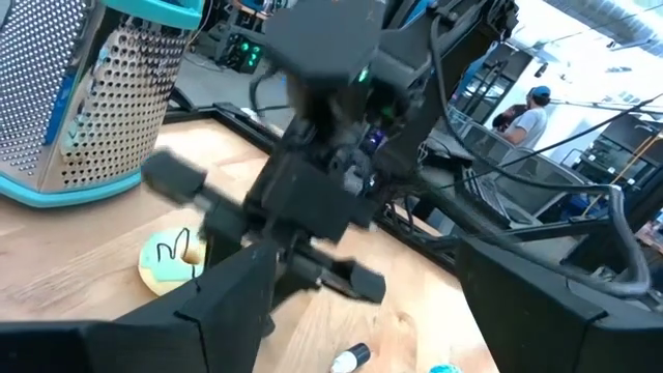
If a vertical crop line were drawn between the small bottle at (355,355) and the metal grater at (90,58), which side, left or right, should you keep to retain the small bottle at (355,355)? right
Hauling the small bottle at (355,355) over to the metal grater at (90,58), which side of the small bottle at (355,355) is the trailing side, right or left? right
